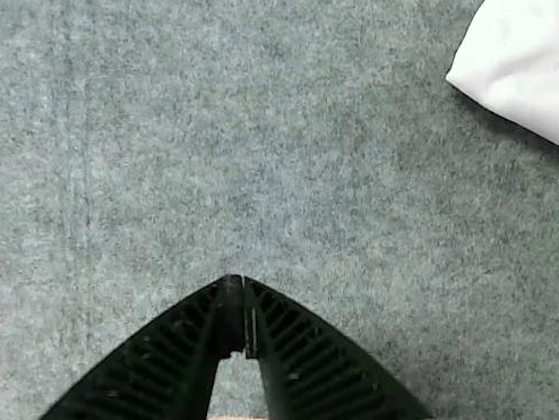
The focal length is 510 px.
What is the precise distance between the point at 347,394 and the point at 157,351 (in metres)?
0.038

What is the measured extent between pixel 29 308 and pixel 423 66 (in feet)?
0.690

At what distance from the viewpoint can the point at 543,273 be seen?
9.37 inches

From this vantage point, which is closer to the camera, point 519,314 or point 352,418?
point 352,418

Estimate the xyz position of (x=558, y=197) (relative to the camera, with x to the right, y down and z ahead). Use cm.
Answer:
(12.5, -0.6, 23.4)

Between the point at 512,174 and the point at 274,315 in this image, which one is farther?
the point at 512,174

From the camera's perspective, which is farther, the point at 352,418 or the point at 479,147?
the point at 479,147

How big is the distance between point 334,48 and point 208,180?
0.265ft

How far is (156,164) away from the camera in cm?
23.1

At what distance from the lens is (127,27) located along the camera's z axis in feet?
0.737

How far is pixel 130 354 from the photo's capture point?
99mm

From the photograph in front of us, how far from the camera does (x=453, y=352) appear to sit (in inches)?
9.50

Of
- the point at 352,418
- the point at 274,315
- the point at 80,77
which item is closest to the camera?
the point at 352,418

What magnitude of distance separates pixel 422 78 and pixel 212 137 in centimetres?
9.7

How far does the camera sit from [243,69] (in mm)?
227

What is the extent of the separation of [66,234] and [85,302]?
0.033m

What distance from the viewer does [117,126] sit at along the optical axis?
9.02 inches

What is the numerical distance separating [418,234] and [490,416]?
0.303 feet

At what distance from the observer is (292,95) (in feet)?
0.750

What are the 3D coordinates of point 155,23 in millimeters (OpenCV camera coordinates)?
(-54, -82, 225)

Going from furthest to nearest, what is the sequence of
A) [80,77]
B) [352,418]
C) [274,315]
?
[80,77]
[274,315]
[352,418]

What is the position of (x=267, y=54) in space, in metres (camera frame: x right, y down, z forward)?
(-0.005, -0.068, 0.227)

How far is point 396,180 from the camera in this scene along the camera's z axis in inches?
9.17
